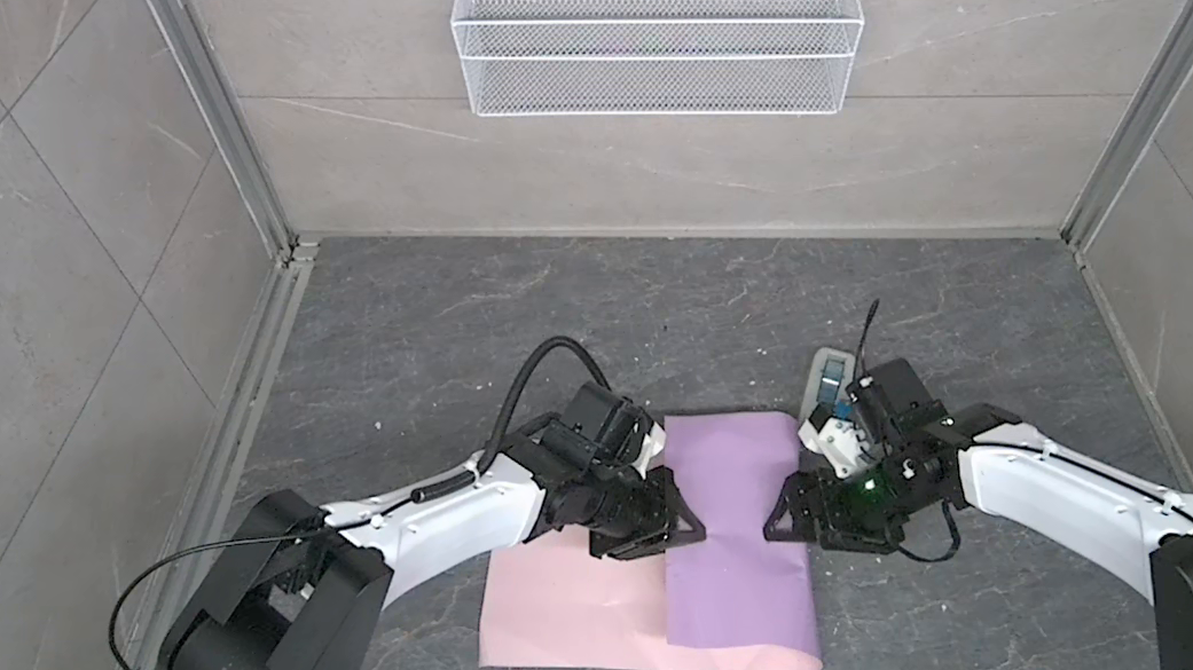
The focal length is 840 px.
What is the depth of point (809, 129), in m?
1.12
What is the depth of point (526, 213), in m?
1.24
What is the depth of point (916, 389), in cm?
74.8
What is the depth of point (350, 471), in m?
0.99
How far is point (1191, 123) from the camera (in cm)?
103.5
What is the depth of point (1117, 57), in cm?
104.3
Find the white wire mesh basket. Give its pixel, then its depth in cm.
(525, 53), 95.2 cm
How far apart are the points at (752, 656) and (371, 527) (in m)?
0.49
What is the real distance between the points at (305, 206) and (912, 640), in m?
0.98
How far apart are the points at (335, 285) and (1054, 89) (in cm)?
100.3
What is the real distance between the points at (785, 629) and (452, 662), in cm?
33.9
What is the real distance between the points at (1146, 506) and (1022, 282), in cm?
72.5
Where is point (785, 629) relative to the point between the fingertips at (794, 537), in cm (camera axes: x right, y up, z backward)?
-2.3, -6.7, 7.7
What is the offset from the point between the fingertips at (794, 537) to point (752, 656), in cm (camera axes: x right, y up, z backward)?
-4.8, -11.4, 2.7
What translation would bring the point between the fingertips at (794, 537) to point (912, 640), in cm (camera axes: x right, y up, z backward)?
12.0, -10.3, 1.3
